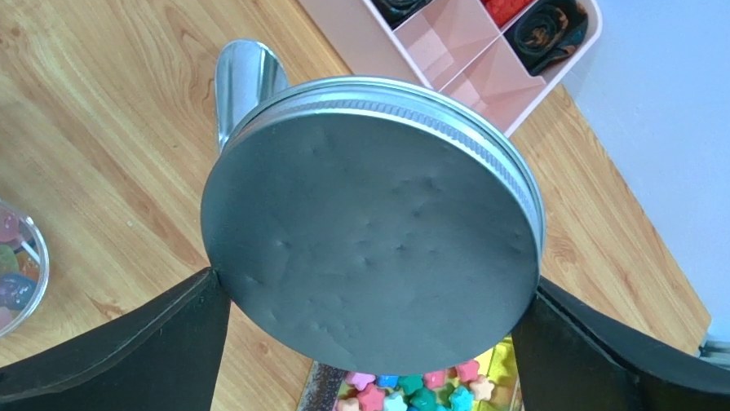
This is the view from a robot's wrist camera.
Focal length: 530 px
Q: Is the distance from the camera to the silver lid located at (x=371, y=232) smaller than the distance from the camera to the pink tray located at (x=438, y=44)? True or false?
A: true
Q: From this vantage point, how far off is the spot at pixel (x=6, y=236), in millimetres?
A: approx. 297 mm
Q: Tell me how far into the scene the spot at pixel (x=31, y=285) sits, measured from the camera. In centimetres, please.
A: approx. 30 cm
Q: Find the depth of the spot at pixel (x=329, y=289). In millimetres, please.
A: approx. 131 mm
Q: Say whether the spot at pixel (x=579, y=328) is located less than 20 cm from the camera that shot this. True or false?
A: true
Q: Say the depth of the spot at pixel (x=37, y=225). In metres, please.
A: approx. 0.34 m
